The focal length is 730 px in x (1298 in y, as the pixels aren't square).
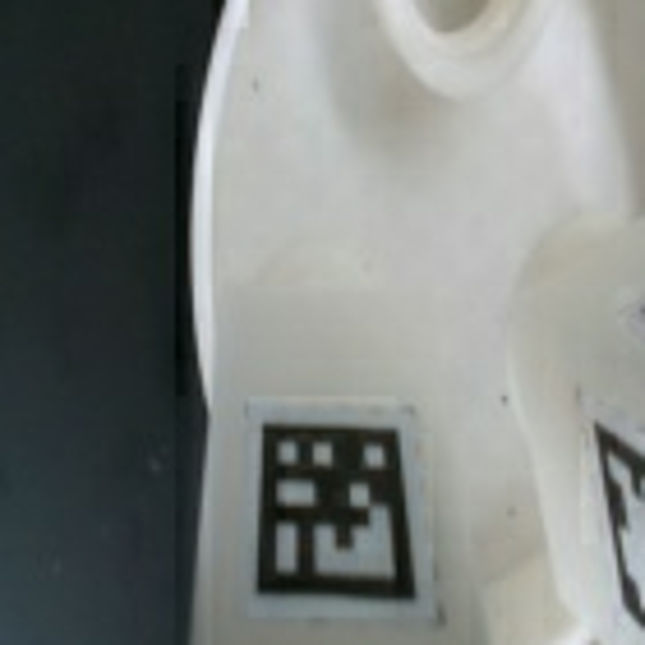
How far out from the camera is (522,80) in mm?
161

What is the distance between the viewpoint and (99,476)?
171 millimetres

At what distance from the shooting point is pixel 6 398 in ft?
0.55

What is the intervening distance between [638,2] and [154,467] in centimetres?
12.2

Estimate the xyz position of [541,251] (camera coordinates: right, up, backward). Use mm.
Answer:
(49, 9, -166)

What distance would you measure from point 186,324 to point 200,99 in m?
0.03

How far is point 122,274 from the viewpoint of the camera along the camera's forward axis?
0.539 ft

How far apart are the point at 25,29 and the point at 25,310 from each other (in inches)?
1.39

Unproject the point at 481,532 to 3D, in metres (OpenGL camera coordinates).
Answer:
(0.038, -0.028, -0.176)

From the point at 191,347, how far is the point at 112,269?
0.067 feet

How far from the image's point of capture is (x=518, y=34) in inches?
6.03

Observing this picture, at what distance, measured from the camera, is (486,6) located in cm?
15.9

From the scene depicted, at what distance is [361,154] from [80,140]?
0.06 m

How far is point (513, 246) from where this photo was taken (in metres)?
0.17

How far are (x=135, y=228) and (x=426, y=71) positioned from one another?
0.07m

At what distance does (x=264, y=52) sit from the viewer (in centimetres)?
15.8

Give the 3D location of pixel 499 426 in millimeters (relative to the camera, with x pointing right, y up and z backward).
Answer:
(41, -14, -172)

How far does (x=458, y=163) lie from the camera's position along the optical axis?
6.41 inches
